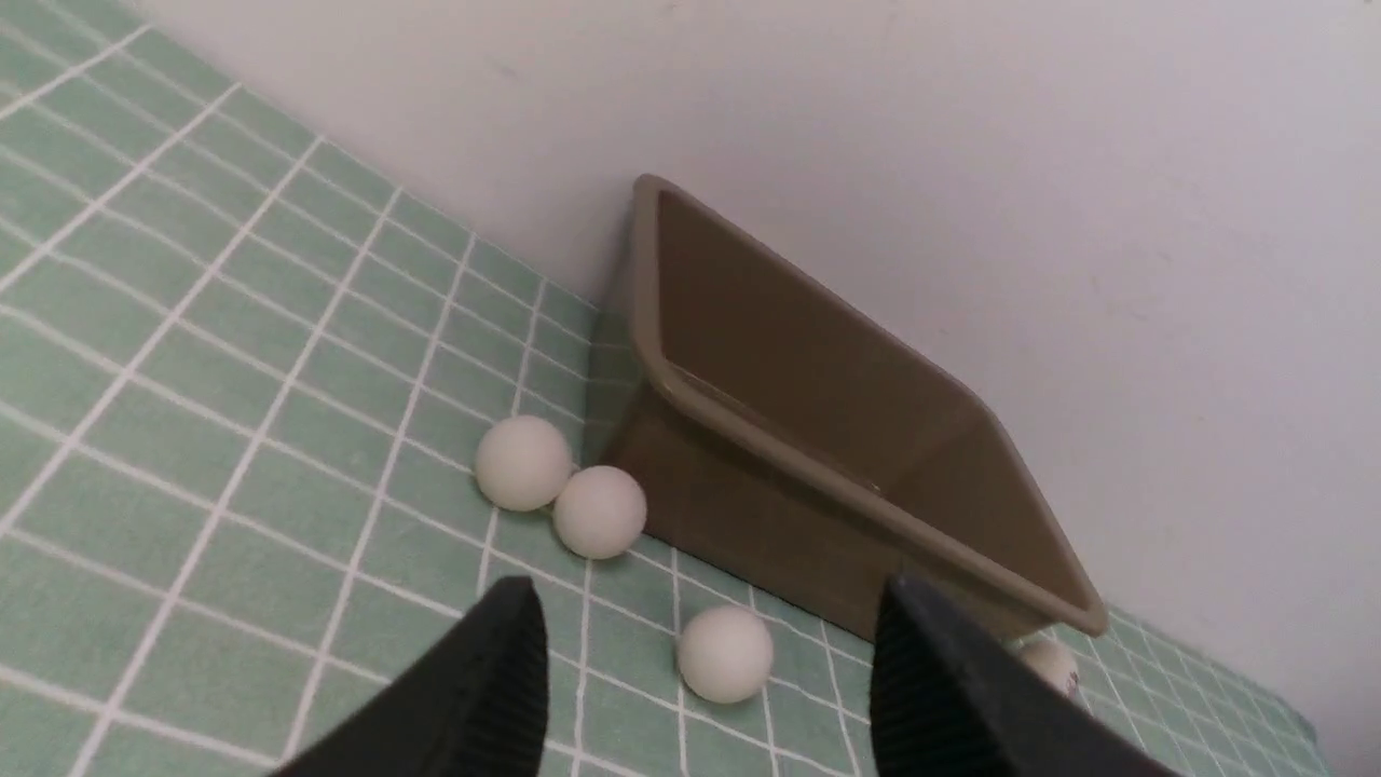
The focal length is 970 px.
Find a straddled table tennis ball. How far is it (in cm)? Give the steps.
Pixel: (524, 451)
Endpoints: (477, 481), (567, 445)
Apparent span = √((567 − 477)² + (481 − 445)²) = 97 px
True span ≈ 4.0 cm
Depth = focal length × true span ÷ apparent span = 970 × 4.0 ÷ 97 = 40.0 cm
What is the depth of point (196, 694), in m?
0.276
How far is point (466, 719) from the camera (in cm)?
8.4
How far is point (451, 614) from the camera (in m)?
0.357
